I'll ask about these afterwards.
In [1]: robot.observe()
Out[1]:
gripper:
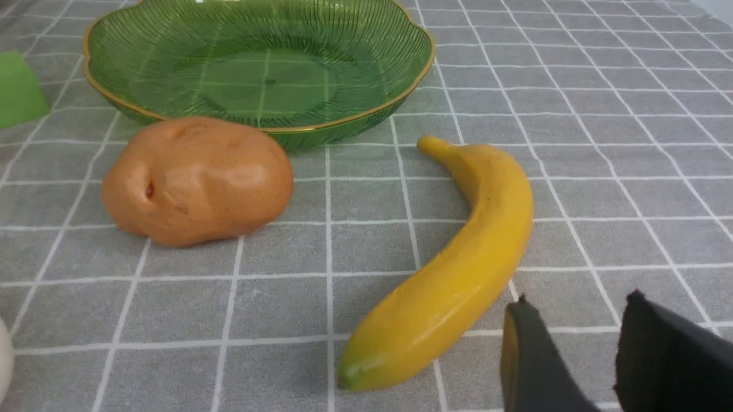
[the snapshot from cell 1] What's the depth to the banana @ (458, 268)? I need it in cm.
22.8 cm
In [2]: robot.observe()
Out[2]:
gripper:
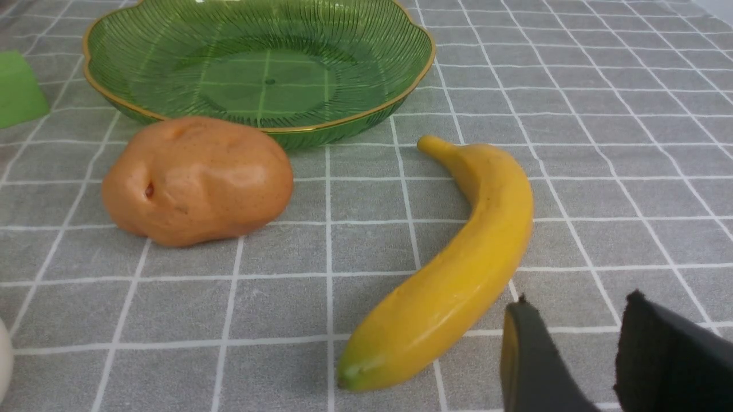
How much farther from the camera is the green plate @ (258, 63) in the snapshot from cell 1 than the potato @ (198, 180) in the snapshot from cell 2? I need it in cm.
19.3 cm
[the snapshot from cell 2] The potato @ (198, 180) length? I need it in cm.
9.3 cm
